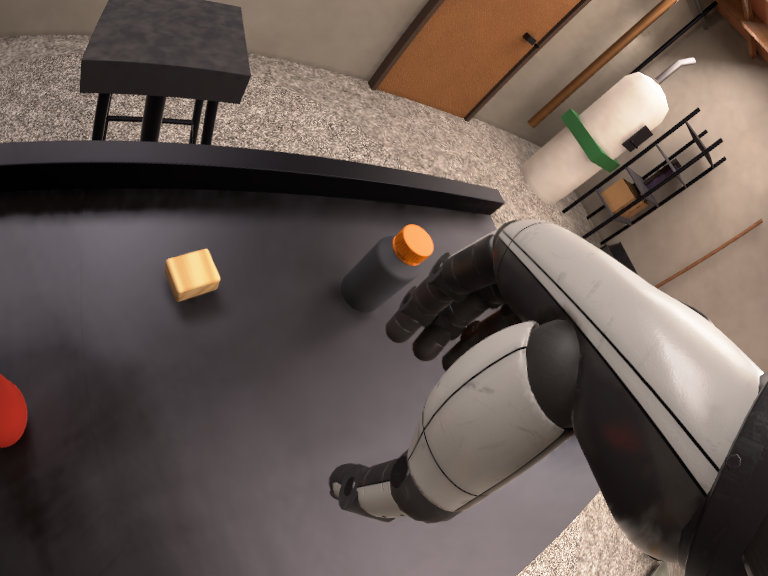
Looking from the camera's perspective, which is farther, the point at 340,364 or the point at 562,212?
the point at 562,212

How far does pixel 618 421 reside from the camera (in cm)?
7.0

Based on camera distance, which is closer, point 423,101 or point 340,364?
point 340,364

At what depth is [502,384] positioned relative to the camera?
0.321 ft

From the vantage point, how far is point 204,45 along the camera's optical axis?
80.8 centimetres

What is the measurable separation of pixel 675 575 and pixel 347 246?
4.339m

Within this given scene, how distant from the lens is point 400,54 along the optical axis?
99.18 inches

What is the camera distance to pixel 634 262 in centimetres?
384.4

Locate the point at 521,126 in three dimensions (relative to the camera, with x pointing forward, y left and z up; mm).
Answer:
(3969, -1568, 1842)

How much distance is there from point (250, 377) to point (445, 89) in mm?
3270

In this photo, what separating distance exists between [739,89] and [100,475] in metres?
5.198

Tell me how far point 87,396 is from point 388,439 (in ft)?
1.161

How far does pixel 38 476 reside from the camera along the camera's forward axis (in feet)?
0.755

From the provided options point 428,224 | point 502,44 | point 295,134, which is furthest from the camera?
point 502,44

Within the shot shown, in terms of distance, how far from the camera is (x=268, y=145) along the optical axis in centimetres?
191.3

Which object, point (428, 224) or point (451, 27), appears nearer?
point (428, 224)

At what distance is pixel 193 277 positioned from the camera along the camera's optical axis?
393mm

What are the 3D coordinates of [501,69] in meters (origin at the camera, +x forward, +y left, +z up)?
(2.944, -1.039, 1.932)

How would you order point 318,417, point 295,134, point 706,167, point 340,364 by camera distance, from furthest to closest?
point 706,167, point 295,134, point 340,364, point 318,417

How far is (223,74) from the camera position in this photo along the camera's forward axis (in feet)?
2.649

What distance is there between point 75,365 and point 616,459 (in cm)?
43.4

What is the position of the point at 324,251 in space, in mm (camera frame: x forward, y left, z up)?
(548, 85, 52)

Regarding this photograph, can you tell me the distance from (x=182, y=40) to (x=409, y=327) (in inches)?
39.77
